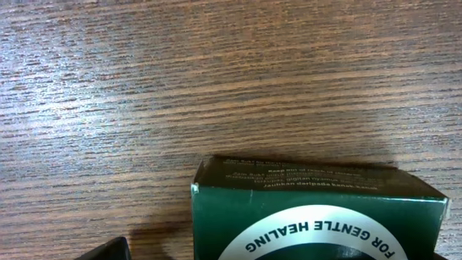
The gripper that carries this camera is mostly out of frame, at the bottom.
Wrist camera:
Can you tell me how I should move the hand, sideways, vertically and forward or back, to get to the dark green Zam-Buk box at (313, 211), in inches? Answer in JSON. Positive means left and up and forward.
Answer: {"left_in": -0.5, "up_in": 1.1, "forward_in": -0.6}
